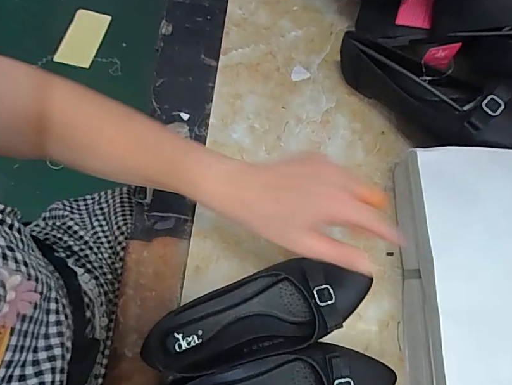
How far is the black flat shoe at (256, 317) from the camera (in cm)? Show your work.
Edges: (147, 364), (368, 276)
Physical size across the view ≈ 26.0 cm
Size in pixels = √((368 - 147)² + (364 - 276)²) = 238 px
Focal length ≈ 360 px
Depth = focal length × physical size / size in pixels = 360 × 26.0 / 238 = 39.3 cm
